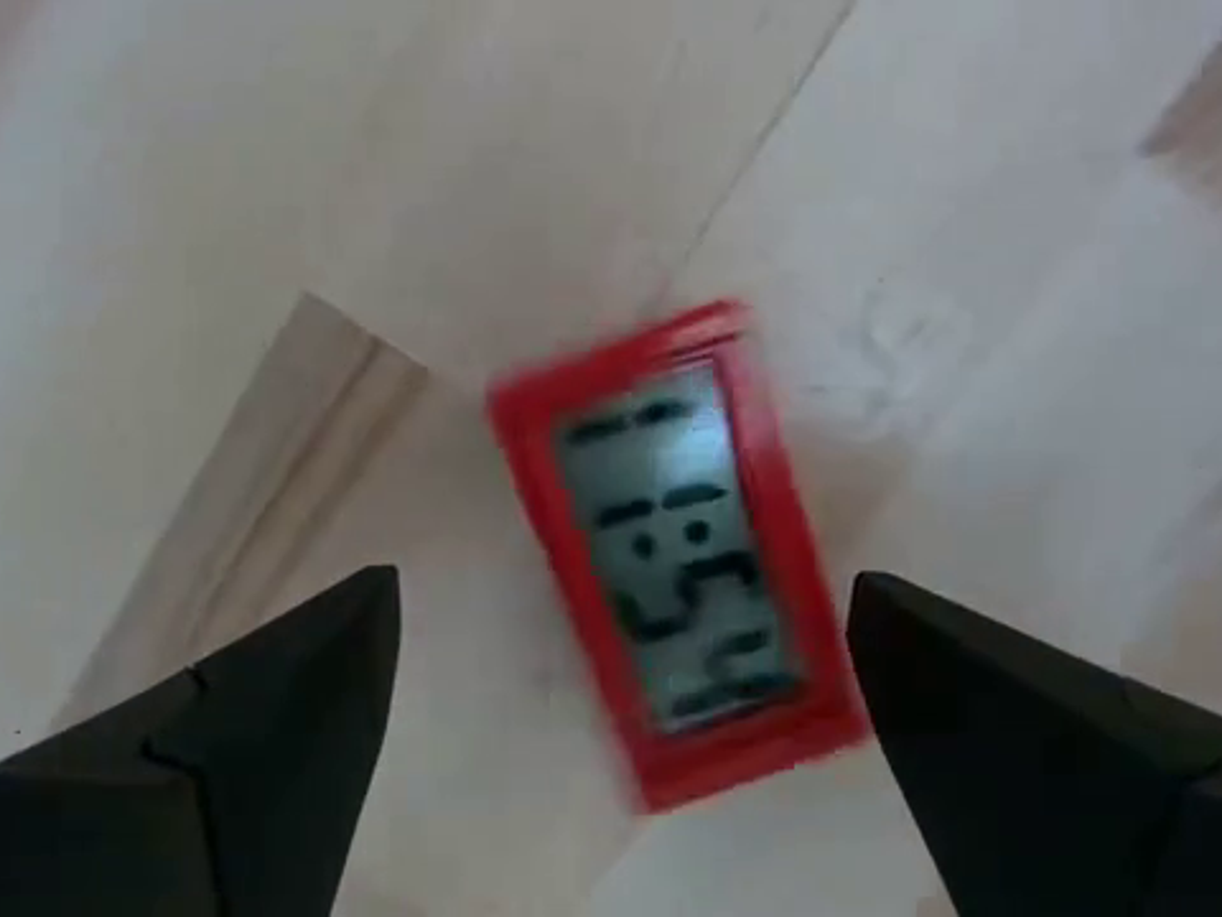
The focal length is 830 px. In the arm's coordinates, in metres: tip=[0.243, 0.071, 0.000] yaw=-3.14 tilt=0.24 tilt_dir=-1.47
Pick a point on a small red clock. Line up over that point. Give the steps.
Small red clock: at (683, 551)
Spot straight below the gripper: (630, 603)
Offset right in the picture ≈ 0.007 m
Offset up in the picture ≈ 0.007 m
Picture right, in the arm's axes = (cos(yaw), sin(yaw)) = (cos(-3.14), sin(-3.14)) = (-1.000, -0.002)
Picture up, in the arm's axes = (-sin(yaw), cos(yaw)) = (0.002, -1.000)
Move = offset right × picture right + offset up × picture up = 0.007 × (-1.000, -0.002) + 0.007 × (0.002, -1.000) = (-0.007, -0.007) m
New position = tip + move = (0.243, 0.071) + (-0.007, -0.007) = (0.236, 0.064) m
Distance to move = √((-0.007)² + (-0.007)²) = 0.010 m
Lined up to begin with (within 0.02 m)? 0.010 < 0.02, so yes
